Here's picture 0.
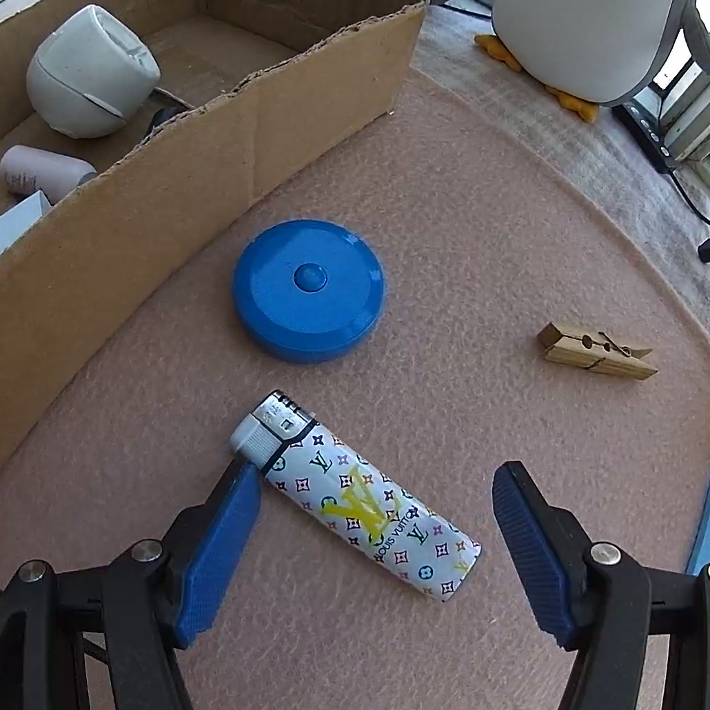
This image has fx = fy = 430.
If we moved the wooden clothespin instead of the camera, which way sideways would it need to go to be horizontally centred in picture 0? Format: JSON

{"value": "left"}

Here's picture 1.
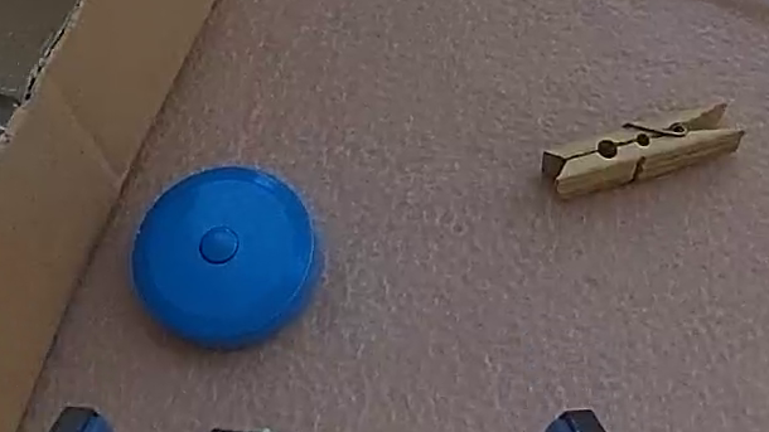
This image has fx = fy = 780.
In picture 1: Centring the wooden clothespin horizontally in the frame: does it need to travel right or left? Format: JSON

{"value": "left"}

